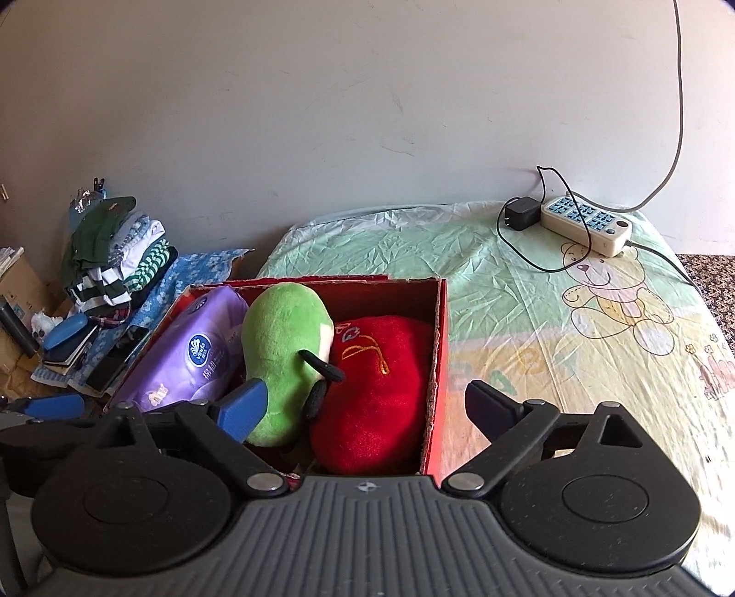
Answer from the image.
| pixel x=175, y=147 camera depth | 26 in |
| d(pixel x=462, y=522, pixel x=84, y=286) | 33 in |
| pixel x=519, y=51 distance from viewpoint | 17 in |
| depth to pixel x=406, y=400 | 8 in |
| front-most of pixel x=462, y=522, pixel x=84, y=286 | Pixel x=462, y=522 |
